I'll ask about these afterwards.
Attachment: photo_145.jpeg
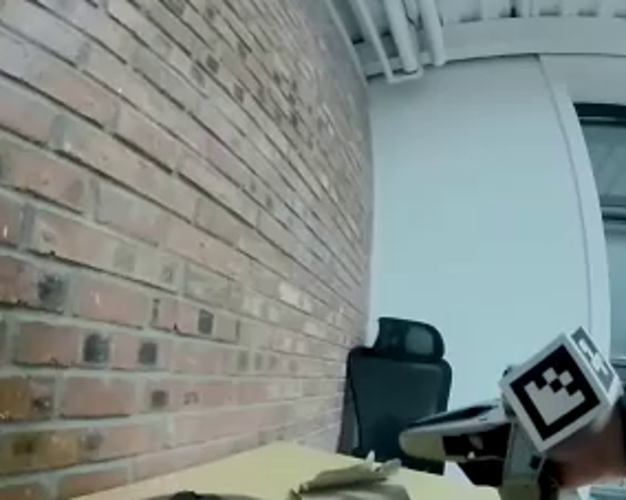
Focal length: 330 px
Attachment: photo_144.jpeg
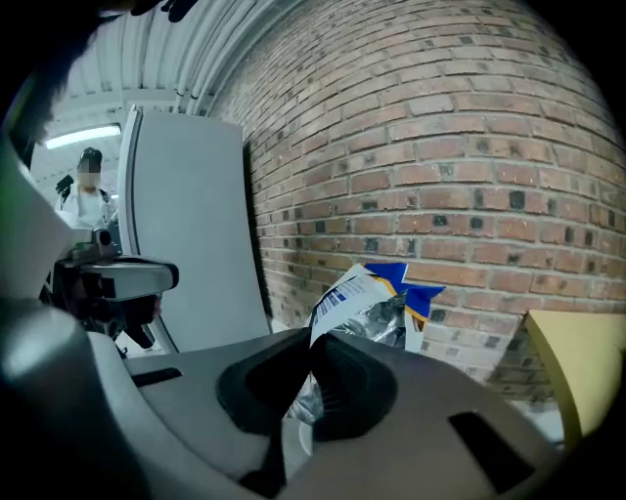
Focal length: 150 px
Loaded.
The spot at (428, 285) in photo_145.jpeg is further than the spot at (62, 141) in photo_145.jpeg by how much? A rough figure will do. 1.5 m
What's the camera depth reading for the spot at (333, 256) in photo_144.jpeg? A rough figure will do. 0.5 m
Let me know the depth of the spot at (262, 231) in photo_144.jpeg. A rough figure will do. 0.8 m
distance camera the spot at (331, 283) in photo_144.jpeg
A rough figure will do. 0.5 m
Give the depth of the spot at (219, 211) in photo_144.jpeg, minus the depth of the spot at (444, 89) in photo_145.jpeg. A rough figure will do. -1.5 m
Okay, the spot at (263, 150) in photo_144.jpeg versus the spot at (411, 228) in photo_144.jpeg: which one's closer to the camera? the spot at (411, 228) in photo_144.jpeg
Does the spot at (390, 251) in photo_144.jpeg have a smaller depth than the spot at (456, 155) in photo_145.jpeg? yep
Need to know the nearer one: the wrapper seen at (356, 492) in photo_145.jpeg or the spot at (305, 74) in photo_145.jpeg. the wrapper seen at (356, 492) in photo_145.jpeg
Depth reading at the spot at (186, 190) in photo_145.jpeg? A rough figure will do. 0.5 m
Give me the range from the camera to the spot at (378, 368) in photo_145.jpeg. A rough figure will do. 1.4 m
